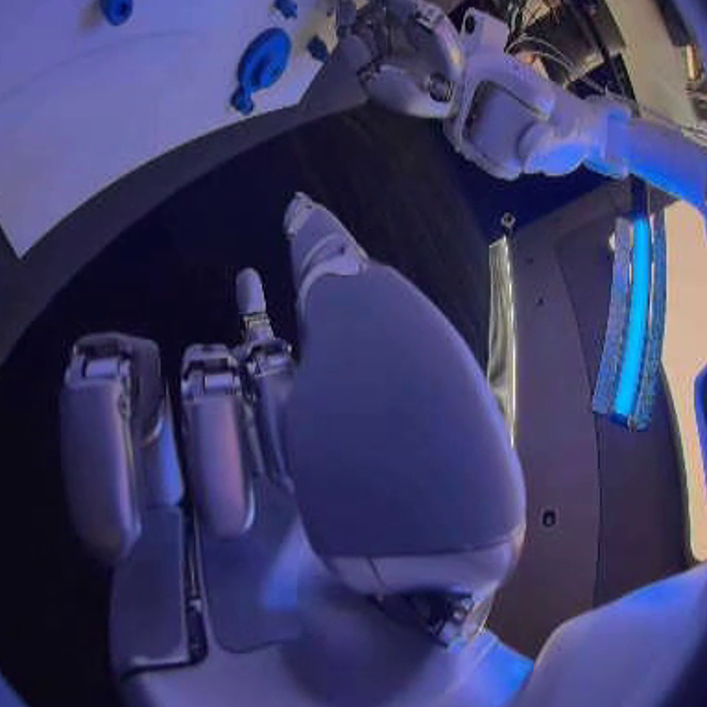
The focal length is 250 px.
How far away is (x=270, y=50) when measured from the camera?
149 millimetres

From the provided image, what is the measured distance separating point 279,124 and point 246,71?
234mm

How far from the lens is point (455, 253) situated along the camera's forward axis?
5.752ft

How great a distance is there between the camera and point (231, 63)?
0.459 ft

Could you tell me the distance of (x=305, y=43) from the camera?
19.1 cm

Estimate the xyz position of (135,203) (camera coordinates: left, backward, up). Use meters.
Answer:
(0.240, -0.186, 0.129)

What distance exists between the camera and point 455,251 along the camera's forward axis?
176.0cm

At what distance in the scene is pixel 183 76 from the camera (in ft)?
0.364

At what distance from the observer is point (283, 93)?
25.4cm

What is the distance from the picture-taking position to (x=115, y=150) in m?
0.105

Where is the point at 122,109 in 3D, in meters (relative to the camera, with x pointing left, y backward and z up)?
(0.153, -0.086, 0.130)

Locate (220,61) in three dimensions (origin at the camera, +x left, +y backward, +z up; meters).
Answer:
(0.106, -0.129, 0.195)

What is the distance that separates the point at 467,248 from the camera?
2.012m
